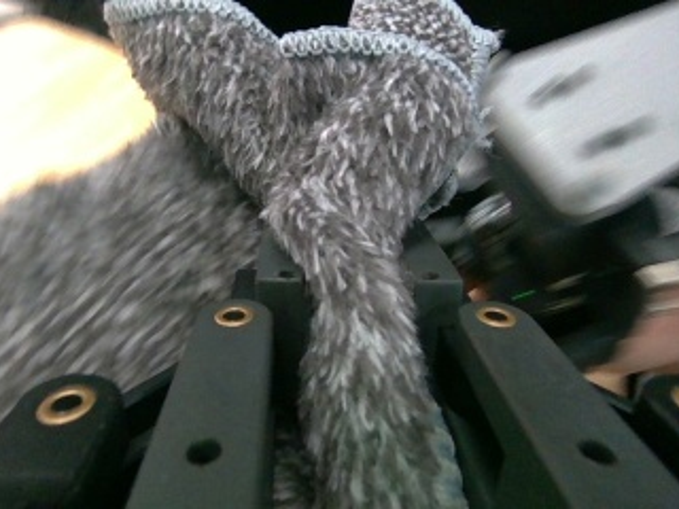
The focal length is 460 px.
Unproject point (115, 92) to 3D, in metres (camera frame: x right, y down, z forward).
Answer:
(-0.187, -0.136, 0.370)

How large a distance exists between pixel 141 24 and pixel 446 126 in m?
0.090

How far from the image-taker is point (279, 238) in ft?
0.306

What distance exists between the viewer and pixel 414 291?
0.088 m

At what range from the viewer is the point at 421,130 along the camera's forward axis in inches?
3.89

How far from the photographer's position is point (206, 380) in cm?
6.1

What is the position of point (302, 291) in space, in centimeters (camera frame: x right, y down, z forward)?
(-0.7, 0.7, 8.5)

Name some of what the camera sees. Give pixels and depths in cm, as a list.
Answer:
- grey towel (338, 138): 9.8 cm

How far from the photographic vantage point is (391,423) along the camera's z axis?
0.233ft

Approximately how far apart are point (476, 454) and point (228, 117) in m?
0.101

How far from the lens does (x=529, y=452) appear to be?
0.179 ft

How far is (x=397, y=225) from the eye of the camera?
3.87 inches

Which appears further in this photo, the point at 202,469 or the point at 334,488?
the point at 334,488

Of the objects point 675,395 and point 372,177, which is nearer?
point 675,395

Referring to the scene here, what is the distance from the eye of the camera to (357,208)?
9.3 cm

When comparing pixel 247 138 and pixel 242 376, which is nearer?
pixel 242 376

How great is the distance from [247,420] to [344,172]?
0.055m
